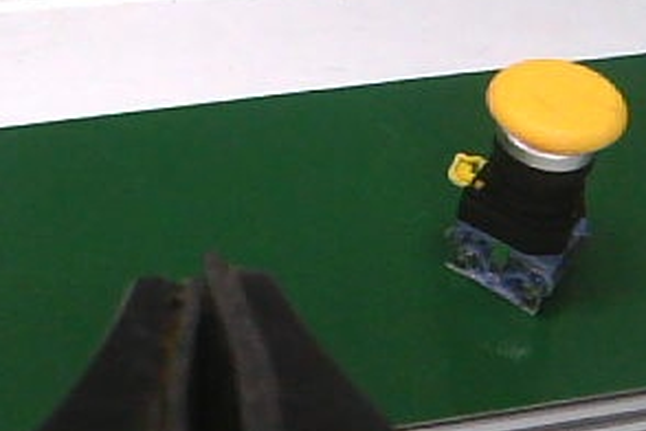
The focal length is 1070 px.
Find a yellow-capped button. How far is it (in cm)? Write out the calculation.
Position in the image: (557, 104)
Edges: (488, 107), (627, 107)
Size in the image = 627 - 488 = 139 px
Real size ≈ 3.8 cm
Depth = focal length × real size / size in the image = 1070 × 3.8 / 139 = 29.3 cm
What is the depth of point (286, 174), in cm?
39.1
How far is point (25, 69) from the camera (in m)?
0.541
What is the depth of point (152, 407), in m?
0.086
